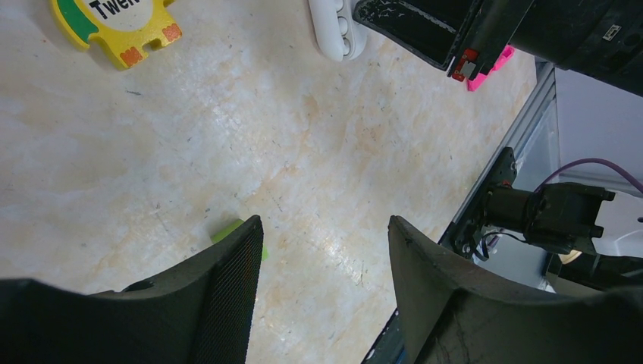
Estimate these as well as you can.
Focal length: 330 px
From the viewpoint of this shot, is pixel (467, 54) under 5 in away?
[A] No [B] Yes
A
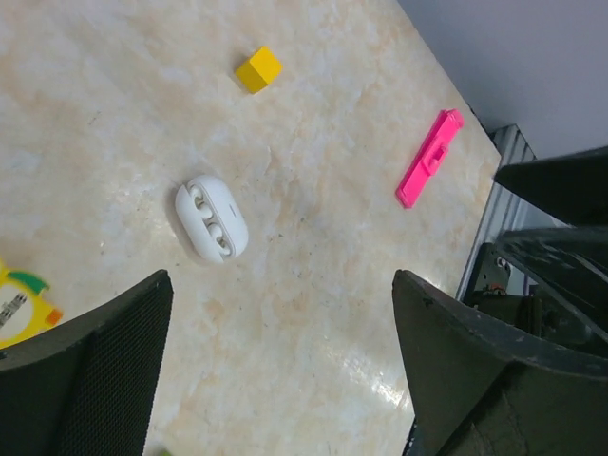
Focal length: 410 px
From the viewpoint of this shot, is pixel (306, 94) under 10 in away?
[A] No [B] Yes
A
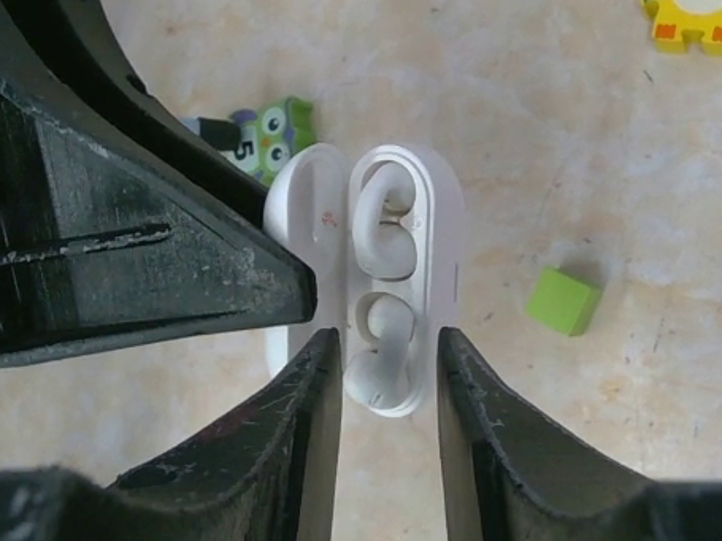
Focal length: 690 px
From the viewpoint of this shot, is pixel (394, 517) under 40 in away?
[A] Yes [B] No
A
